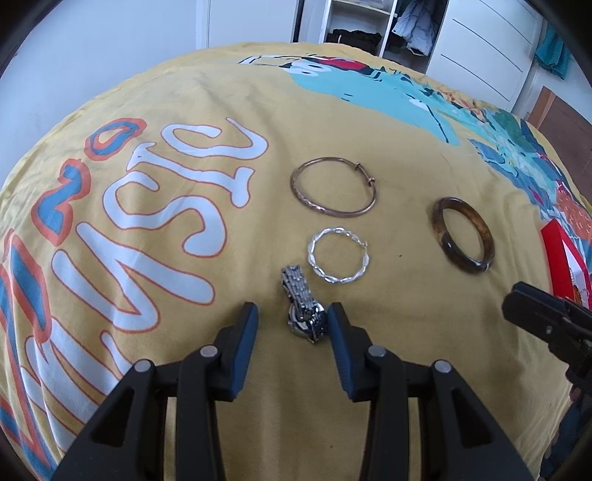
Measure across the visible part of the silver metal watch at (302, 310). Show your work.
True size ≈ 4.0 cm
Edges: (281, 273), (319, 339)
Size in pixels = sqrt((319 - 281)^2 + (339 - 273)^2) = 76 px
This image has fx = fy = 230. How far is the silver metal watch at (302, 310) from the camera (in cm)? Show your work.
Depth = focal length * true size / size in pixels = 230 * 4.0 / 76 = 12.1 cm
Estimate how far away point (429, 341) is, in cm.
10.9
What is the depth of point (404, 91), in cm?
38.5
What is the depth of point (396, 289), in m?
0.127
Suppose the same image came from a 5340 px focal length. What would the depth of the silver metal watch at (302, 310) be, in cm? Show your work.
Depth = focal length * true size / size in pixels = 5340 * 4.0 / 76 = 281.1 cm
